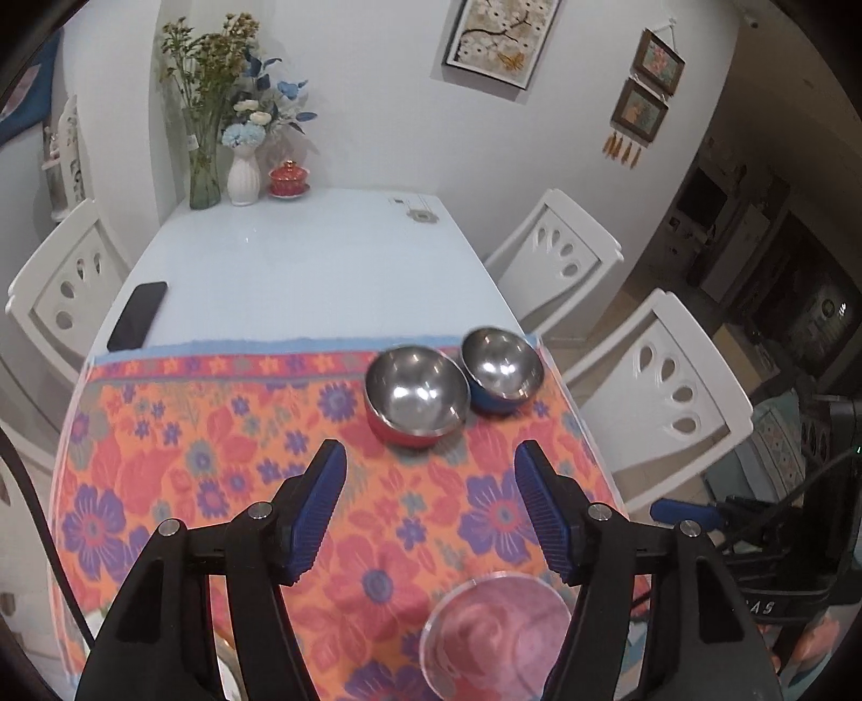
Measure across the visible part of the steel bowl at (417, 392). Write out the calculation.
True size: about 11.7 cm
Opposite edges: (365, 396), (470, 396)
Size in the image = 470 - 365 = 105 px
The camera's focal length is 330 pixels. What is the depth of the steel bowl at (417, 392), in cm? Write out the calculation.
Depth = focal length * true size / size in the image = 330 * 11.7 / 105 = 36.8 cm
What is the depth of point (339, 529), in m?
0.297
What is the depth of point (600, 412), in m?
0.669
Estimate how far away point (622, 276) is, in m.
1.474
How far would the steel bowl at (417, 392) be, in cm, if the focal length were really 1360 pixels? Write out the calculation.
Depth = focal length * true size / size in the image = 1360 * 11.7 / 105 = 151.5 cm
